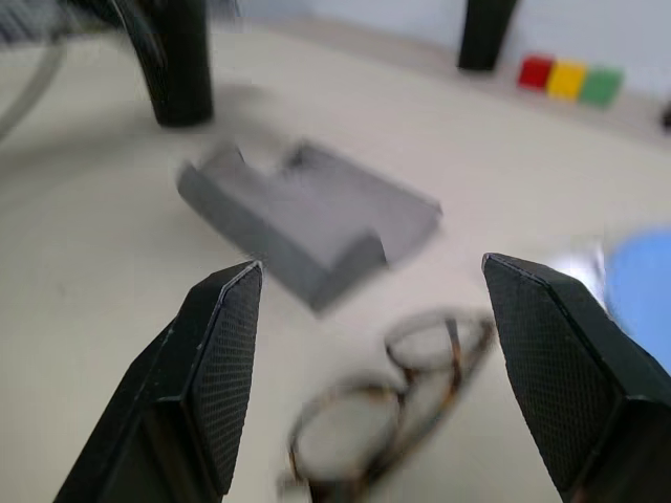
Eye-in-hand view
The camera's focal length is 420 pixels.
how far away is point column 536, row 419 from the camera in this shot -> ~3.0in.
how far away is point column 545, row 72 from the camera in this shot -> ~22.8in.
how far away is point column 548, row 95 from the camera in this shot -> ~22.3in.
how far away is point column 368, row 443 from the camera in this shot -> ~7.0in.
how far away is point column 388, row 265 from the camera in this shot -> ~10.7in.
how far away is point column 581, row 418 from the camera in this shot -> ~2.5in.
